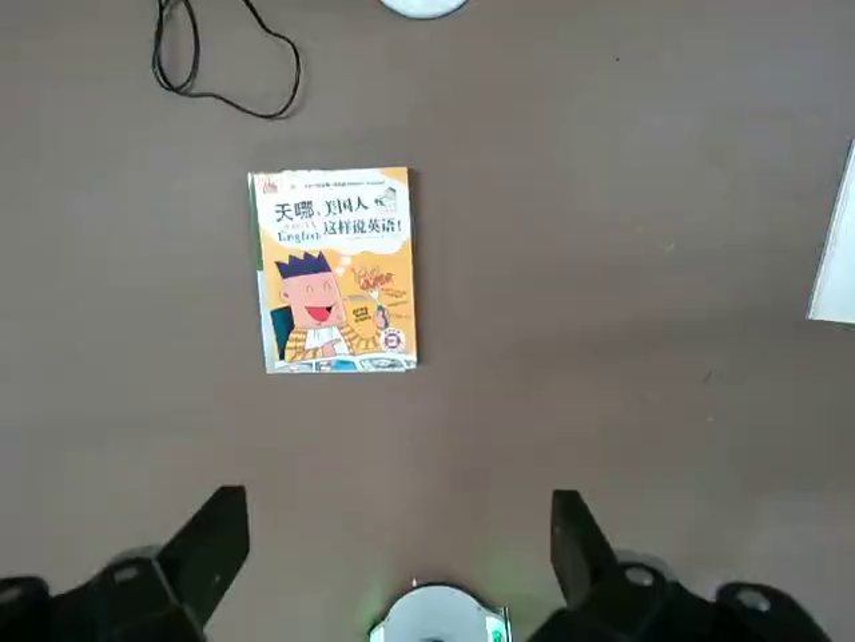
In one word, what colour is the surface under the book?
Brown

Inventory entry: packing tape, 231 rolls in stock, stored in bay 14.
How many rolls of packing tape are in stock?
231 rolls

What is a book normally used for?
It is used for reading and learning.

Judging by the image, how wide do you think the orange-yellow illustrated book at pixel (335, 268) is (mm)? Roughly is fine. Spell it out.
One hundred eighty-one millimetres.

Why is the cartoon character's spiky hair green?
It isn't green; it's dark blue.

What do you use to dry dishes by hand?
A dish towel

